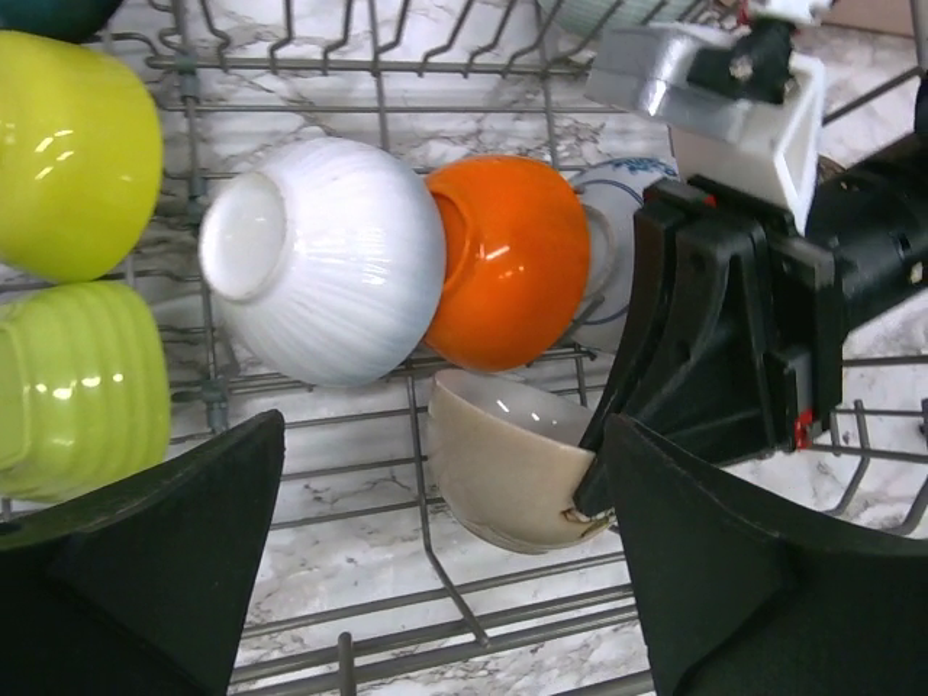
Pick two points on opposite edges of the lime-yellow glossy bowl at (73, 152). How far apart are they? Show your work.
True size ~ 10.0 cm
Edge pixels: (81, 47), (81, 280)
Size in pixels = 280 - 47 = 233 px
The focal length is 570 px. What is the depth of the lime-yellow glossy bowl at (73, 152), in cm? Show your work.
Depth = focal length * true size / size in pixels = 570 * 10.0 / 233 = 24.5 cm
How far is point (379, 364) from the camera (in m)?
0.26
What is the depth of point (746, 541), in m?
0.07
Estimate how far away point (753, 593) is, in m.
0.07
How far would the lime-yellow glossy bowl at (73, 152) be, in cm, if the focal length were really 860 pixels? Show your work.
Depth = focal length * true size / size in pixels = 860 * 10.0 / 233 = 36.9 cm
